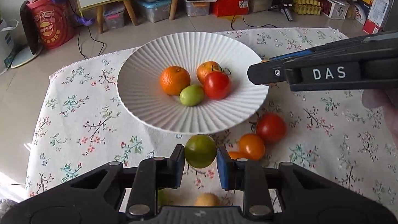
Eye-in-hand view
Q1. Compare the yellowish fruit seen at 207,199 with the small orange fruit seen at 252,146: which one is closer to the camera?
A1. the yellowish fruit

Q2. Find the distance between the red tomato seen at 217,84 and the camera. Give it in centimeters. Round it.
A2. 26 cm

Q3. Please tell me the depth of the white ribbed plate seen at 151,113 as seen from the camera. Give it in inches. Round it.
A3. 9 in

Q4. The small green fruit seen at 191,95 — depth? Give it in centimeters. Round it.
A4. 26 cm

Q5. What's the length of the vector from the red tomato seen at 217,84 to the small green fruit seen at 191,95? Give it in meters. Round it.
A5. 0.03 m

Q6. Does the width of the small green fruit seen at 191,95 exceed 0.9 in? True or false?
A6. true

